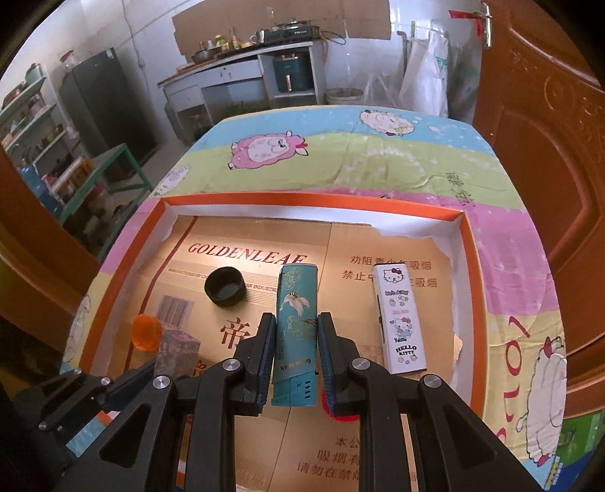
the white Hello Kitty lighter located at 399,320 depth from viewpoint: 13.3 cm.
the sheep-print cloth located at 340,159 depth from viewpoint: 26.2 cm.
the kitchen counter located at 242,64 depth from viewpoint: 106.5 cm.
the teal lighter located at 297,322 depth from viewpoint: 11.9 cm.
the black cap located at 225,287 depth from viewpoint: 17.0 cm.
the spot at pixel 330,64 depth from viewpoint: 127.9 cm.
